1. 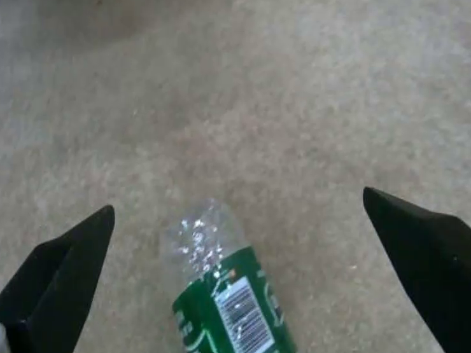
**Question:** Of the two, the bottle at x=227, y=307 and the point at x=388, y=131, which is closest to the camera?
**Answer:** The bottle at x=227, y=307

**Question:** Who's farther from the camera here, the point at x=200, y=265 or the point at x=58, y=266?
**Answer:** The point at x=200, y=265

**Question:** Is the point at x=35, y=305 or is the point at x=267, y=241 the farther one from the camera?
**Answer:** The point at x=267, y=241

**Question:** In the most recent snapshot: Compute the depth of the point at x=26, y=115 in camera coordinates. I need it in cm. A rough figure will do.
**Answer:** Roughly 28 centimetres

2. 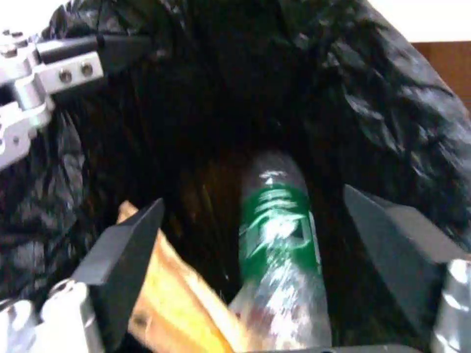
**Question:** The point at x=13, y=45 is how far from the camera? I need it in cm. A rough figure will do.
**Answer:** Roughly 13 centimetres

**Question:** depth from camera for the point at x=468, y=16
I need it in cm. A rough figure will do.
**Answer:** Roughly 42 centimetres

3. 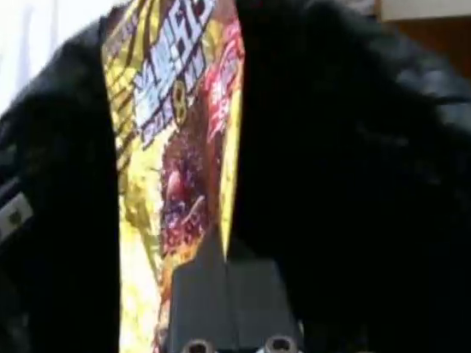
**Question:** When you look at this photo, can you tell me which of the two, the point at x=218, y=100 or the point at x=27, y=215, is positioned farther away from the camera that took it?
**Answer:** The point at x=27, y=215

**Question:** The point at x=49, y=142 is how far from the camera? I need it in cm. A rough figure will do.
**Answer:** Roughly 20 centimetres

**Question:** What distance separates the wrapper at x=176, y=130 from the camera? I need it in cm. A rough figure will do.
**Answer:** Roughly 13 centimetres

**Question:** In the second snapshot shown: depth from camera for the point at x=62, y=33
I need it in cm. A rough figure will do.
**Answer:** Roughly 15 centimetres

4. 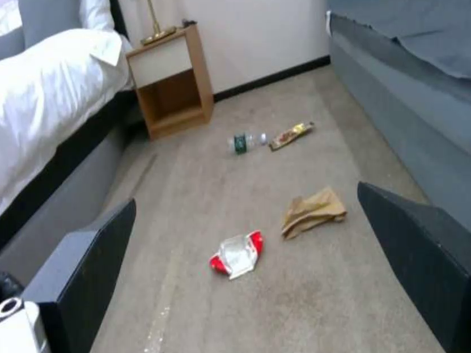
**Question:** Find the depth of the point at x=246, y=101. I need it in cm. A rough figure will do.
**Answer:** Roughly 185 centimetres

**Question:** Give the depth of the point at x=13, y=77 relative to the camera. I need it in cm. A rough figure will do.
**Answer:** Roughly 95 centimetres

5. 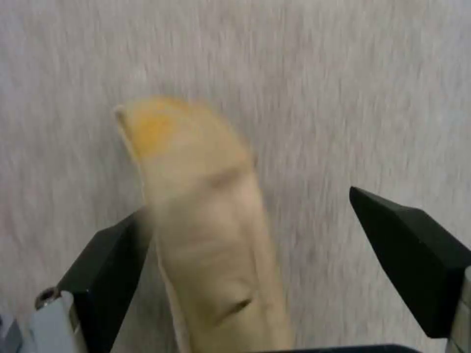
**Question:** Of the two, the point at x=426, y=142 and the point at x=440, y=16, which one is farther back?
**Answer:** The point at x=440, y=16

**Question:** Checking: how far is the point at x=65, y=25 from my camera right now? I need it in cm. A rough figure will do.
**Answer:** Roughly 13 centimetres

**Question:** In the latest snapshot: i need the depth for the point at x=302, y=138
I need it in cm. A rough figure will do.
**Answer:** Roughly 17 centimetres

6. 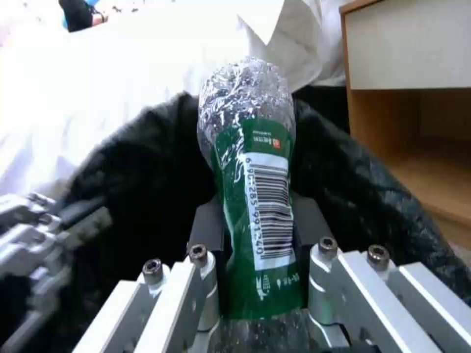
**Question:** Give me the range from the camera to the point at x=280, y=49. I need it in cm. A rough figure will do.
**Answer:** Roughly 58 centimetres

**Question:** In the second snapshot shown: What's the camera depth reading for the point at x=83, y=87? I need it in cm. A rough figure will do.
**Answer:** Roughly 15 centimetres

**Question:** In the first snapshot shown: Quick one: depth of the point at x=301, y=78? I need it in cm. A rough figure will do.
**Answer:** Roughly 34 centimetres

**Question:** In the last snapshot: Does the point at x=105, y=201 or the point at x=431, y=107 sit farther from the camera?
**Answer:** The point at x=431, y=107

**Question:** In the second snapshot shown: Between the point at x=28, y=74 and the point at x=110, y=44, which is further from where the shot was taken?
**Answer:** The point at x=110, y=44

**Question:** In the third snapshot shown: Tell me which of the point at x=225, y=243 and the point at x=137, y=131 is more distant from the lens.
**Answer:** The point at x=137, y=131

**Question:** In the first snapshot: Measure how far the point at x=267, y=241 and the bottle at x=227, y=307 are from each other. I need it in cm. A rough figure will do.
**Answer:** Roughly 9 centimetres

